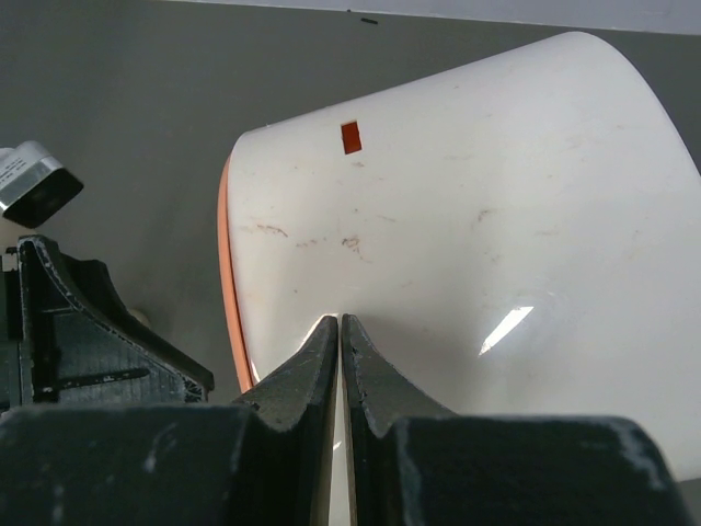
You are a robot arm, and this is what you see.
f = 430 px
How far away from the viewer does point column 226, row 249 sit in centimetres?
17.1 cm.
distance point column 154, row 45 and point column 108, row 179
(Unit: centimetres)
18.4 cm.
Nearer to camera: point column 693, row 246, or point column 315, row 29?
Point column 693, row 246.
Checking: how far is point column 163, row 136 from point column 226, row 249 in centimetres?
40.3 cm.
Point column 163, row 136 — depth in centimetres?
50.5 cm.
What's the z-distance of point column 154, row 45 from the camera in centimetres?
54.0 cm.
